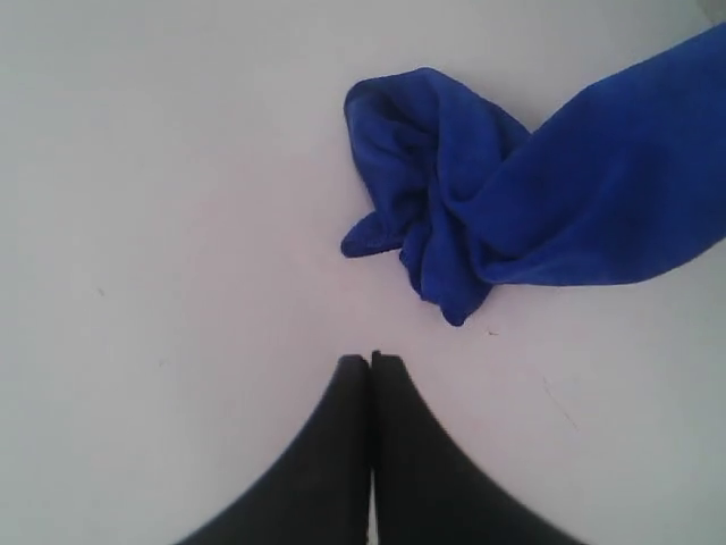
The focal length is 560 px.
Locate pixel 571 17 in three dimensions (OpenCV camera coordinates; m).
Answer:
(0.206, -0.226, 0.554)

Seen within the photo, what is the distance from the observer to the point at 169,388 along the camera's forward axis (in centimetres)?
30.6

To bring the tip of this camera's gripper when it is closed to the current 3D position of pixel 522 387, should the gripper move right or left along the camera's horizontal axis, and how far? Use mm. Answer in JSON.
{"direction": "right", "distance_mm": 109}

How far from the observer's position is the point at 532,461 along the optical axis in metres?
0.366

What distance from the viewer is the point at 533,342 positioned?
1.322 ft

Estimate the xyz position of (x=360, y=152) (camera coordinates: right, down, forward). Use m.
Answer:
(-0.001, -0.067, 0.395)

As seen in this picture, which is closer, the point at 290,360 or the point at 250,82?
the point at 290,360

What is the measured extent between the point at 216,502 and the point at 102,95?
25.2 centimetres

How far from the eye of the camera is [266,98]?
39.8 centimetres

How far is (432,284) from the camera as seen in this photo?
14.80 inches

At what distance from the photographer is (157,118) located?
363mm

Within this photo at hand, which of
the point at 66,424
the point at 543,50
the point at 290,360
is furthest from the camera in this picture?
the point at 543,50

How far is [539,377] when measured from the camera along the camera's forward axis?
1.289ft

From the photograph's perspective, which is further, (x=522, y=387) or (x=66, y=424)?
(x=522, y=387)

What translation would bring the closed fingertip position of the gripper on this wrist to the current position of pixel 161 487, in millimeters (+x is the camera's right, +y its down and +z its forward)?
(-103, 90, 167)

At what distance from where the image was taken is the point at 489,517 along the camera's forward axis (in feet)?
0.209

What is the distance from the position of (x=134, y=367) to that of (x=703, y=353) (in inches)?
16.96

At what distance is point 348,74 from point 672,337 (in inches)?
13.05

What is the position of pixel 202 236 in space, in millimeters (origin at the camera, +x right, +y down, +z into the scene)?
(-98, -7, 345)

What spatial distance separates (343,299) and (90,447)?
162 mm

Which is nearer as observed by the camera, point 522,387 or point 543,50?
point 522,387

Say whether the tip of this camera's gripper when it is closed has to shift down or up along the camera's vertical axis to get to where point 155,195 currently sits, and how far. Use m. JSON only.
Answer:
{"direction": "up", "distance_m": 0.063}

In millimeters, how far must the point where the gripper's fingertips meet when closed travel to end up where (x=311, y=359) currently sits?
227

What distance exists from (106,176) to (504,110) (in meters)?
0.306

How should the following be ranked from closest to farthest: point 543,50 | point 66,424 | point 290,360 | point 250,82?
point 66,424 < point 290,360 < point 250,82 < point 543,50

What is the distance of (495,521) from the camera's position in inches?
2.47

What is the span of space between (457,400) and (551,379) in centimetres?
7.9
